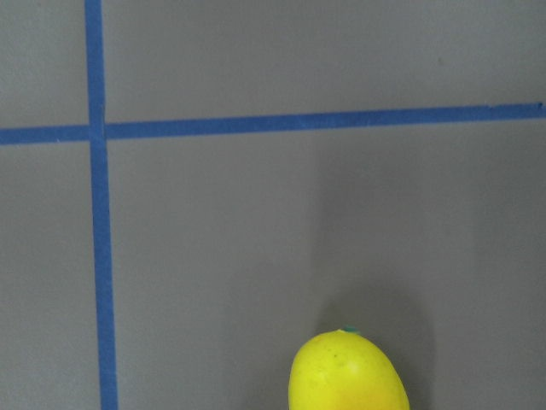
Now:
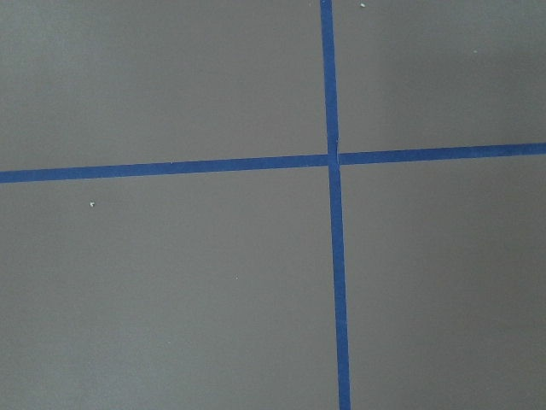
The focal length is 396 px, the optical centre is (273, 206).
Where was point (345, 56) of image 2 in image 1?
out of view
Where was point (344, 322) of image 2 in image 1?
[119, 371]
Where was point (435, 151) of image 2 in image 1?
[253, 119]
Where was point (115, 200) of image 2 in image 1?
out of view
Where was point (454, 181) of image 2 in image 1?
[280, 162]
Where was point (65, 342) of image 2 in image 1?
out of view
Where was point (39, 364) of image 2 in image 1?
out of view
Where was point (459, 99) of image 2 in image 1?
[286, 46]
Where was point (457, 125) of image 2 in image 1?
[284, 82]
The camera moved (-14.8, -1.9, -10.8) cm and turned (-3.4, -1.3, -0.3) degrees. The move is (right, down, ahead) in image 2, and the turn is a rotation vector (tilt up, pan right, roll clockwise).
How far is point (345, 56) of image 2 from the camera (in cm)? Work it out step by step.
Same point in image 1: out of view, so can't triangulate
Depth: about 34.6 cm
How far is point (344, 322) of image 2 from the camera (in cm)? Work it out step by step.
Same point in image 1: (119, 371)
Lens distortion: small
With the camera's turn undone = (119, 371) rotated by (3.4, 1.3, 0.3) degrees = (132, 342)
Shift in x = 132 - 344 = -212 px
Pixels from centre = 132 - 273 = -141 px
Depth = (focal length * move right - pixels from centre * move ahead) / shift = (396 * (-14.8) - (-141) * (-10.8)) / (-212) = (-5860.8 - 1522.8) / (-212) = -7383.6 / (-212) = 34.8 cm
